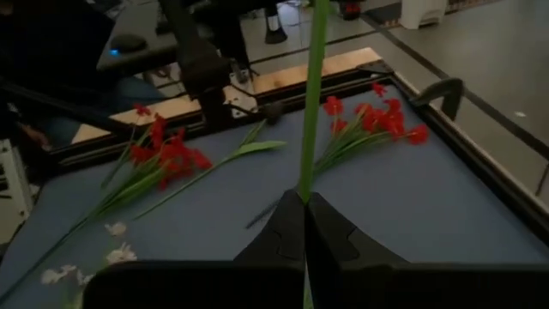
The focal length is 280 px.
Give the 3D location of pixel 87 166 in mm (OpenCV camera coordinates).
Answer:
(-384, 21, 560)

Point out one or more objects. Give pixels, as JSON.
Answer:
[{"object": "green stem", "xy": [312, 94]}]

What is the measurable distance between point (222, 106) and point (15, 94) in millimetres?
332

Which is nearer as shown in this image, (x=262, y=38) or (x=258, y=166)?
(x=258, y=166)

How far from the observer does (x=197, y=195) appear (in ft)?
1.509

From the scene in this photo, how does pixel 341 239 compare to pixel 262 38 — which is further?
pixel 262 38

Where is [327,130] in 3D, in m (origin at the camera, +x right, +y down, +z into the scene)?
(0.092, -0.049, 0.514)

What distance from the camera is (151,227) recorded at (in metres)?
0.430

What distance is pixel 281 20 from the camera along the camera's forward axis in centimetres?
321.8

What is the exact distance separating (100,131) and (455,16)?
3.176m

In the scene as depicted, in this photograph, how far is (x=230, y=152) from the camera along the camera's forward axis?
0.518 meters

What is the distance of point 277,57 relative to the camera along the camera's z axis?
2697 mm

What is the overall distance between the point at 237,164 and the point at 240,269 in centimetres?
46.5

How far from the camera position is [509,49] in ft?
6.895

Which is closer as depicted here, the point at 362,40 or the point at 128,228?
the point at 128,228

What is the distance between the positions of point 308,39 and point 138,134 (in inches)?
103.53

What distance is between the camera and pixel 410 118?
19.59 inches

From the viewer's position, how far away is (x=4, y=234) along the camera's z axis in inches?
18.83
